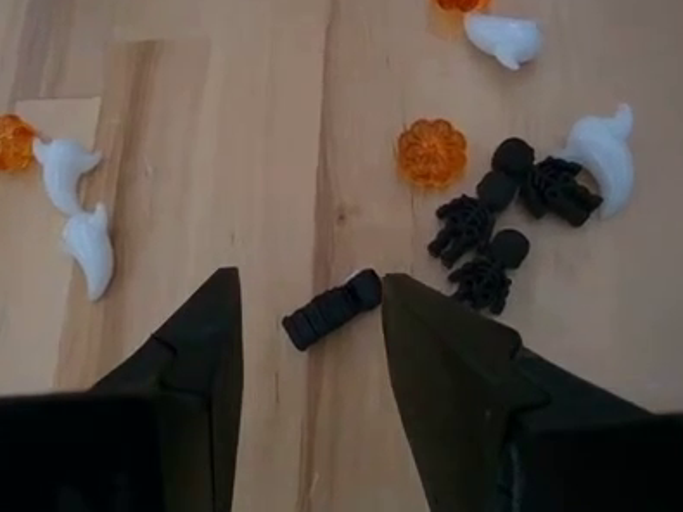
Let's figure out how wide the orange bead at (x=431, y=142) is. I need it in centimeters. 2.2
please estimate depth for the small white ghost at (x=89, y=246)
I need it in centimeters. 20.1
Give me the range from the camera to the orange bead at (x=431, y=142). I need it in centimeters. 18.6
